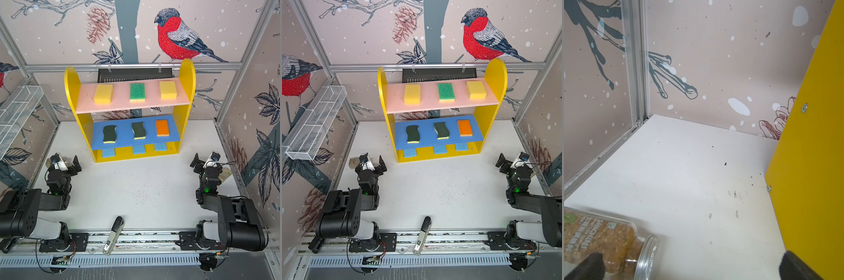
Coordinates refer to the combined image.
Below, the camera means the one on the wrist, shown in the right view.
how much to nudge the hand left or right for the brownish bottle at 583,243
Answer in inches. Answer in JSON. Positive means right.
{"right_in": -3.6}
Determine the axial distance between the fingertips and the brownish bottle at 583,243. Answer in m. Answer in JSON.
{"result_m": 0.051}
